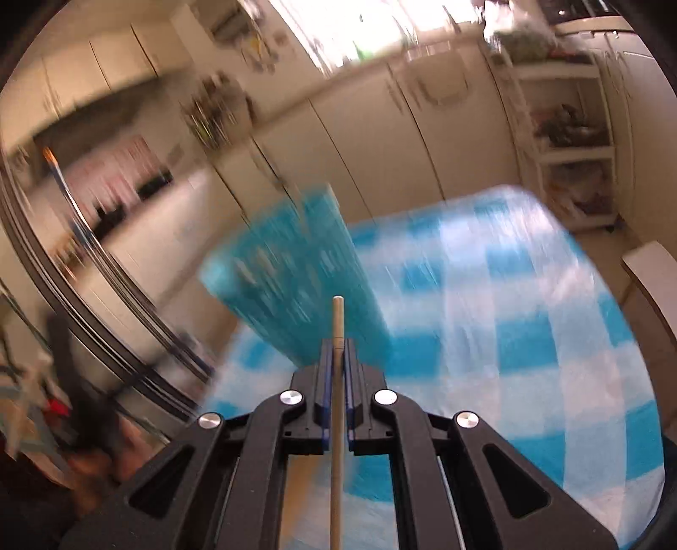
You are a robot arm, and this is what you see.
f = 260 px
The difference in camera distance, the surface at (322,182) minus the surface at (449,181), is 215 millimeters.
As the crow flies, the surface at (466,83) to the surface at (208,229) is 1341 millimeters.
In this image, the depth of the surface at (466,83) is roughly 588 millimeters.
